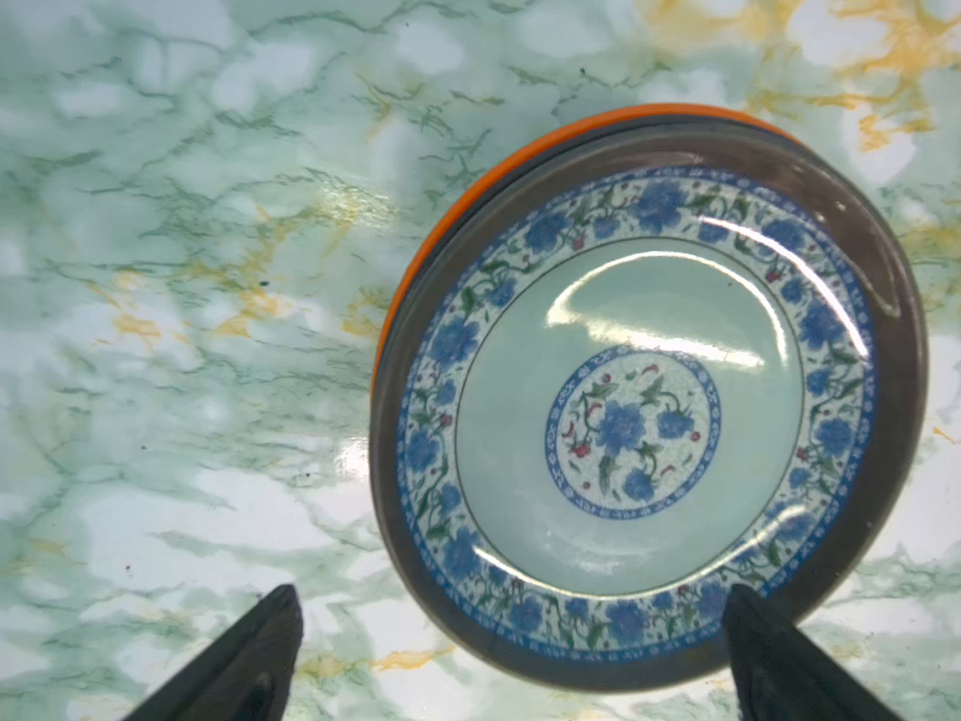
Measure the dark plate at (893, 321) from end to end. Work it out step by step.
True size ≈ 14.8 cm
Edges: (451, 638), (830, 167)
Size in the image = √((830 - 451)² + (638 - 167)²) = 605 px
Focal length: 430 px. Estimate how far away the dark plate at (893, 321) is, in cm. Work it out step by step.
Distance = focal length · true size / size in the image = 430 · 14.8 / 605 = 10.5 cm
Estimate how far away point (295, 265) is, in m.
0.132
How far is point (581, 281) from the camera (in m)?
0.112
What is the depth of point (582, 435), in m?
0.126
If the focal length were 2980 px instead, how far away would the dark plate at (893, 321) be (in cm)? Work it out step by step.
Distance = focal length · true size / size in the image = 2980 · 14.8 / 605 = 72.9 cm
